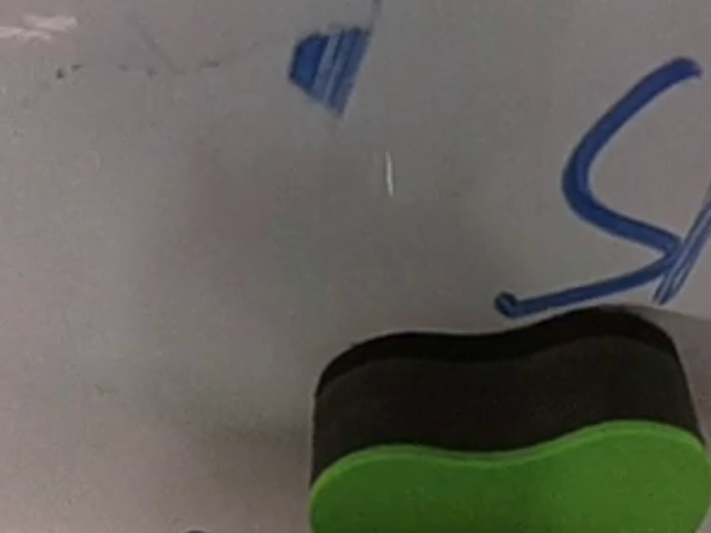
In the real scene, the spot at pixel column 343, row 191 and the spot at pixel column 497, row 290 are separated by 20 millimeters, point to point.
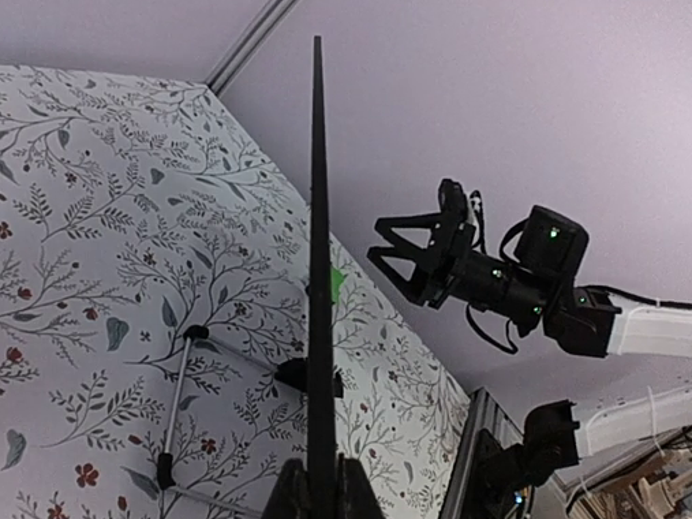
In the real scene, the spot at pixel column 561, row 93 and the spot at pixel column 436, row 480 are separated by 562 millimeters, point to point.
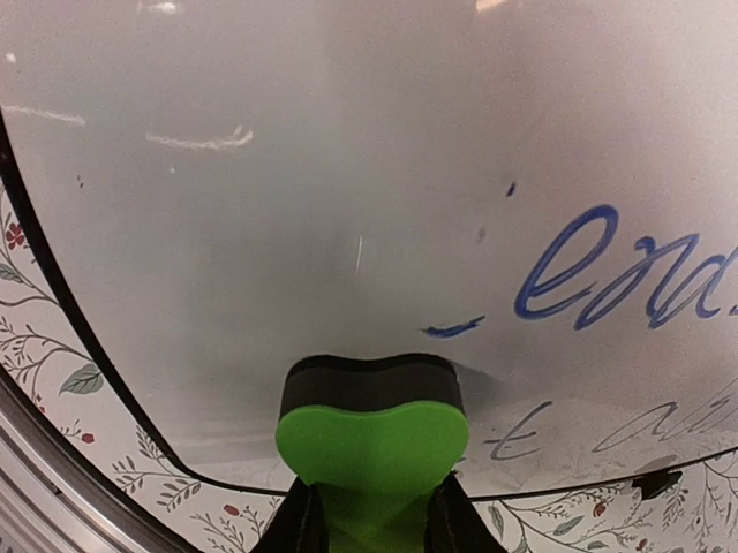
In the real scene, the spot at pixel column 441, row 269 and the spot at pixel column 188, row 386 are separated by 69 millimeters, point to point.
